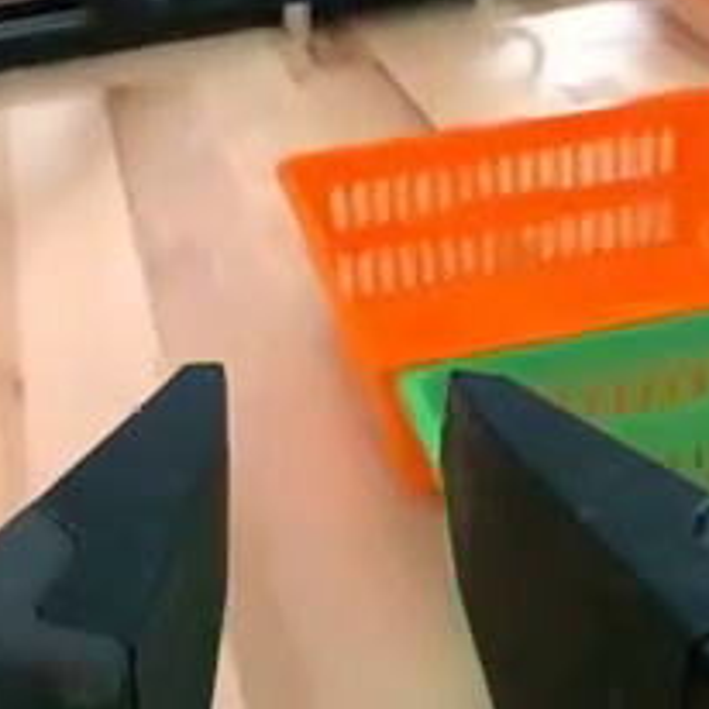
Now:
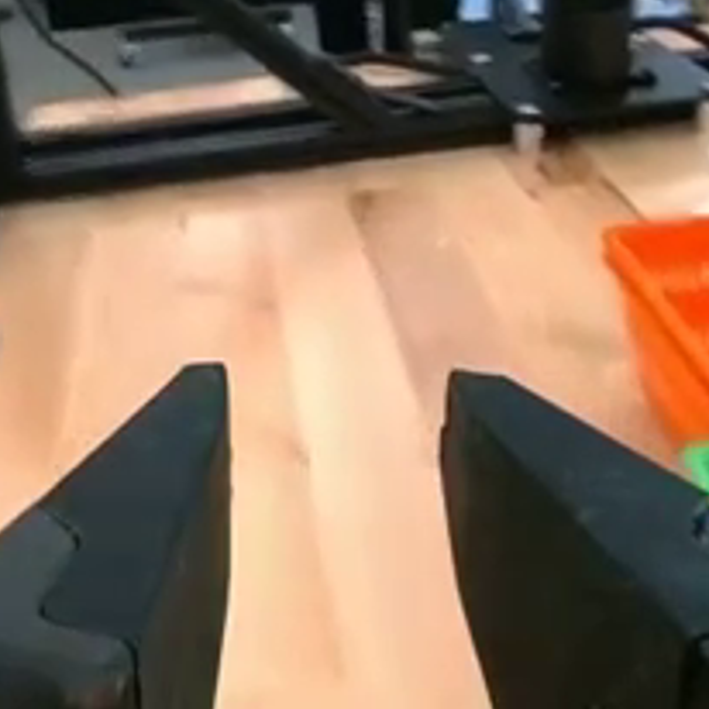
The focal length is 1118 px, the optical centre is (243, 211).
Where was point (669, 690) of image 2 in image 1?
on the gripper
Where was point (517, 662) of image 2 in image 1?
on the gripper
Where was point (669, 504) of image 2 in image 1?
on the gripper
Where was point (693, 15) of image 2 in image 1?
out of view
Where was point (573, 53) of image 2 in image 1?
out of view
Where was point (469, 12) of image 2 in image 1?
out of view
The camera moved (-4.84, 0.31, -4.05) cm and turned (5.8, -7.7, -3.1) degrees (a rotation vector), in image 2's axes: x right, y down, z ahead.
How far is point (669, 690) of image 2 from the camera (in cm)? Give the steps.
In image 1: it moves with the camera, so can't triangulate
Depth by eye ≈ 6.3 cm
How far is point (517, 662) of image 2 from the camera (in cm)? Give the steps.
In image 1: it moves with the camera, so can't triangulate
Depth by eye ≈ 8.6 cm
